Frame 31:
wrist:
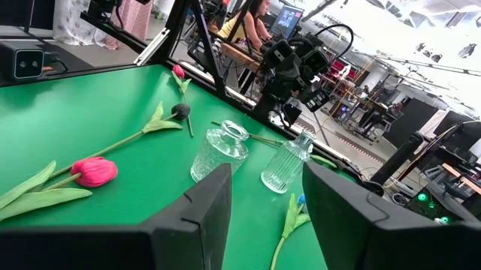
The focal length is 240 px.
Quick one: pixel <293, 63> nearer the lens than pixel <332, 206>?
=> no
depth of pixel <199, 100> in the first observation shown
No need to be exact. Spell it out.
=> sixty-seven centimetres
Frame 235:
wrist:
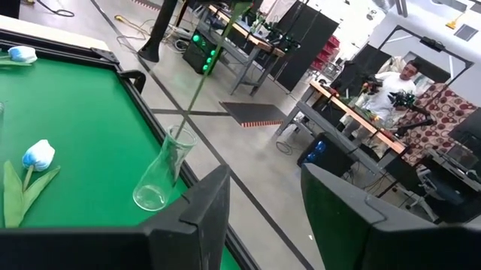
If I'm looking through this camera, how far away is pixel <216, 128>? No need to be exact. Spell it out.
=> two hundred sixty-four centimetres
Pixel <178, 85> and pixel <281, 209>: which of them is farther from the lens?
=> pixel <178, 85>
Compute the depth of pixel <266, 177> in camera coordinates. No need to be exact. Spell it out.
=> two hundred forty centimetres
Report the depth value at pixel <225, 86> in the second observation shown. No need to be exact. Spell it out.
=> three hundred seventy-one centimetres
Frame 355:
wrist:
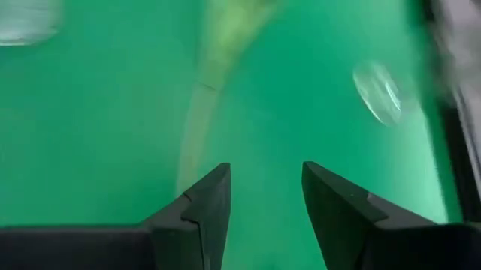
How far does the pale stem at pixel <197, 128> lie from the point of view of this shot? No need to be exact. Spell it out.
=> eighteen centimetres
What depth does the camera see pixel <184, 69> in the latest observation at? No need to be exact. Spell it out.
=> nineteen centimetres
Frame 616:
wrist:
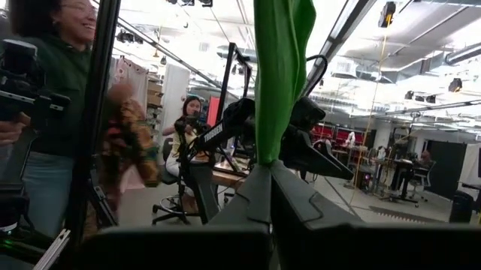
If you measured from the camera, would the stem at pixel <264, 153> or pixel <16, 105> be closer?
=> the stem at pixel <264, 153>
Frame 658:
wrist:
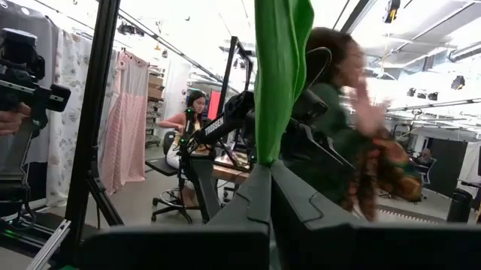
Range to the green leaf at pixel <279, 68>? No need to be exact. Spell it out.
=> ten centimetres
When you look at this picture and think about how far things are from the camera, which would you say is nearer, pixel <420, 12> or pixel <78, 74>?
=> pixel <78, 74>
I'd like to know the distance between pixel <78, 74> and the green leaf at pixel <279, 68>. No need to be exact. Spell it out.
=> two hundred eighty-five centimetres
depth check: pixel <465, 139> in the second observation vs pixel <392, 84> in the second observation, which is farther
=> pixel <392, 84> in the second observation
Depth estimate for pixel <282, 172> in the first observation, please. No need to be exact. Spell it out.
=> forty-six centimetres
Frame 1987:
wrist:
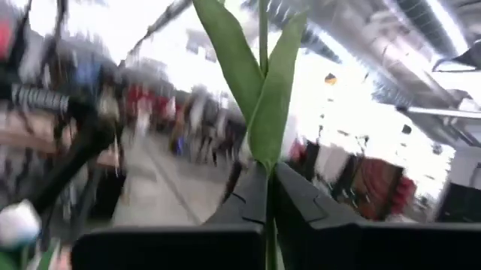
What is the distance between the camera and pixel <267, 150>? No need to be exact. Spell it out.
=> eleven centimetres
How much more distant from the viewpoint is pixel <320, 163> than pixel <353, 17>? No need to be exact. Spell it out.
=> one hundred thirty centimetres
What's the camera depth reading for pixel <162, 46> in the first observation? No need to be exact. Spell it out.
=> seventy-three centimetres
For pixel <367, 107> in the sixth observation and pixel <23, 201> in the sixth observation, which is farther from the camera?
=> pixel <367, 107> in the sixth observation
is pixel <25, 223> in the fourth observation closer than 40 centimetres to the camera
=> no
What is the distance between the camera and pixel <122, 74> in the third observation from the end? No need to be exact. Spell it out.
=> two hundred eighty-nine centimetres
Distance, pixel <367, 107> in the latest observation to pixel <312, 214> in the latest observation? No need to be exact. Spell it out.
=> four hundred forty-one centimetres
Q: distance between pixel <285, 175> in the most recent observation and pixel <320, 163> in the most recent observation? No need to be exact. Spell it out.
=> four hundred fifteen centimetres
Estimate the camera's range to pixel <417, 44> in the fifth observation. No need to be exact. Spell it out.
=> three hundred seventy-three centimetres
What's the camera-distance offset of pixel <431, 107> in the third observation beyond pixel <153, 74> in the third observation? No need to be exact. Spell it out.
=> nine centimetres
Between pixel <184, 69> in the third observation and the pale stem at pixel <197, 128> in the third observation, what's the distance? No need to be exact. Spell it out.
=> five centimetres
